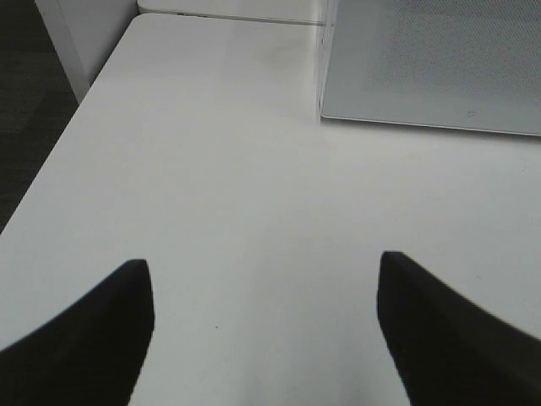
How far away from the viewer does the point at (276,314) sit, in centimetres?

37.3 centimetres

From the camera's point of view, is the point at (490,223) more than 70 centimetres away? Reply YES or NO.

NO

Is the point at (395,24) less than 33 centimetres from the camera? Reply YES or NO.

NO

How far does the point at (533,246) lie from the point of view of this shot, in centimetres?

41.6 centimetres

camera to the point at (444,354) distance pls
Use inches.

3.3 inches

